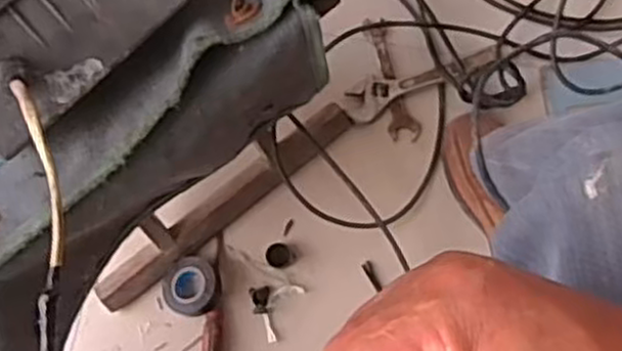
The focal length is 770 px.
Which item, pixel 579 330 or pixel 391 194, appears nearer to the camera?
pixel 579 330

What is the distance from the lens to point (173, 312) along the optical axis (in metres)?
0.825

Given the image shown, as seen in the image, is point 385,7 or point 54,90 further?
point 385,7

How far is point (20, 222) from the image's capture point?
0.535 metres

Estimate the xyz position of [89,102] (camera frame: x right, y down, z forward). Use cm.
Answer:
(-16.4, -5.4, 56.9)

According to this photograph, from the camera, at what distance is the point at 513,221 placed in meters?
0.392

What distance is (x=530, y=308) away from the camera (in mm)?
236

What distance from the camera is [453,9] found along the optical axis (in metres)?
0.863

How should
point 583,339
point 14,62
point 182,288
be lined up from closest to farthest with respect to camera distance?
1. point 583,339
2. point 14,62
3. point 182,288

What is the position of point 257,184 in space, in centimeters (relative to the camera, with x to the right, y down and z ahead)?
(-5.8, 1.0, 83.3)

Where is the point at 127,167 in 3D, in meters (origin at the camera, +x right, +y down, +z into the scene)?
(-0.129, -0.006, 0.544)

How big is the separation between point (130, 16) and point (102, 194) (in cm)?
12.8

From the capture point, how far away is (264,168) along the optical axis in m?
0.829

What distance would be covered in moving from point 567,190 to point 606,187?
0.079 feet

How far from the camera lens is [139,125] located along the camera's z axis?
0.537 metres

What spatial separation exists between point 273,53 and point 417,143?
32.4 cm

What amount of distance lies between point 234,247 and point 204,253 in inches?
1.32

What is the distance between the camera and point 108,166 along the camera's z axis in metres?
0.531

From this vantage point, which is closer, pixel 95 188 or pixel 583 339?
pixel 583 339

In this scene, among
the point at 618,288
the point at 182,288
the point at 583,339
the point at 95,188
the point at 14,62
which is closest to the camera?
the point at 583,339

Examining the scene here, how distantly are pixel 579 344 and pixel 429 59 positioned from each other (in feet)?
2.169

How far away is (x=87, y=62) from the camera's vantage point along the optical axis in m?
0.516

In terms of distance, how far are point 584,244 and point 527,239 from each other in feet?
0.158
